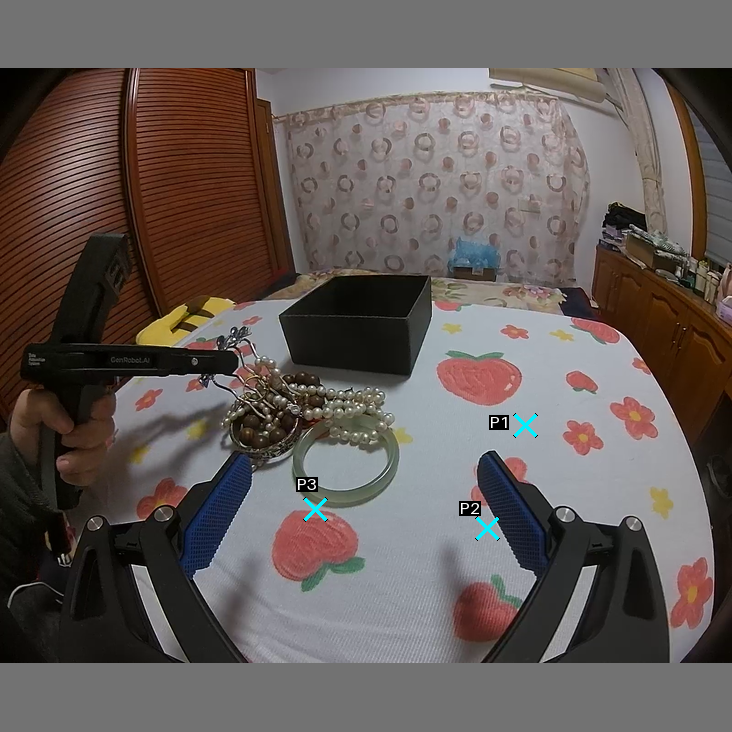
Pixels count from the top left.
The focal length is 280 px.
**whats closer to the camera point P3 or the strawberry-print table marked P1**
point P3

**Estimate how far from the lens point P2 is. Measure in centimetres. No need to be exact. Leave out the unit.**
13

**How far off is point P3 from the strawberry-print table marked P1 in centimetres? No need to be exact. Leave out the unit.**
16

